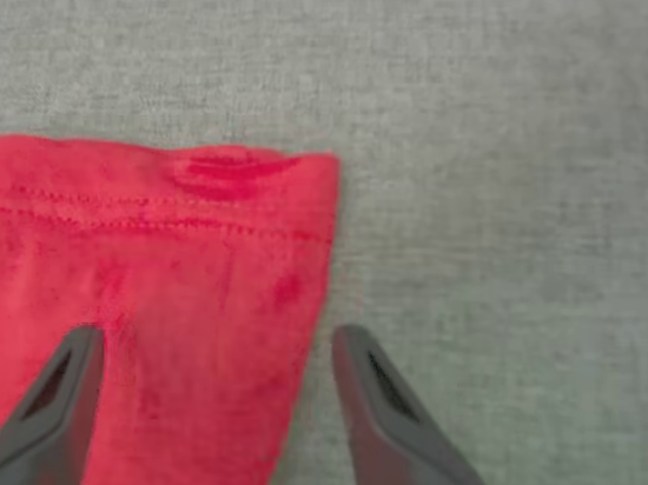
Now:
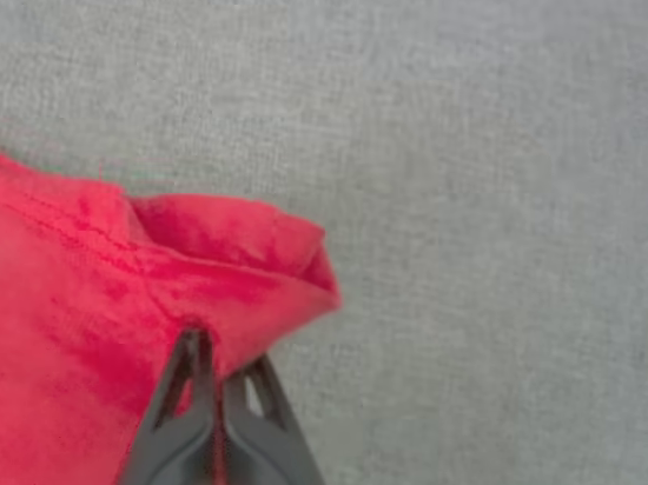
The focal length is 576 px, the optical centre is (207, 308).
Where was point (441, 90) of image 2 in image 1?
out of view
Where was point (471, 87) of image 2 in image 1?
out of view
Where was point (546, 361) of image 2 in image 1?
out of view
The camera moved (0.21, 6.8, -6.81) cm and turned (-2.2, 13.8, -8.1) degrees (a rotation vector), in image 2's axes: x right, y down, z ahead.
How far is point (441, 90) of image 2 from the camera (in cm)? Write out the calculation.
Same point in image 1: out of view, so can't triangulate
Estimated depth ≈ 20.7 cm
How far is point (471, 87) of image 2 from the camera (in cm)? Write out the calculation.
Same point in image 1: out of view, so can't triangulate
Estimated depth ≈ 20.9 cm
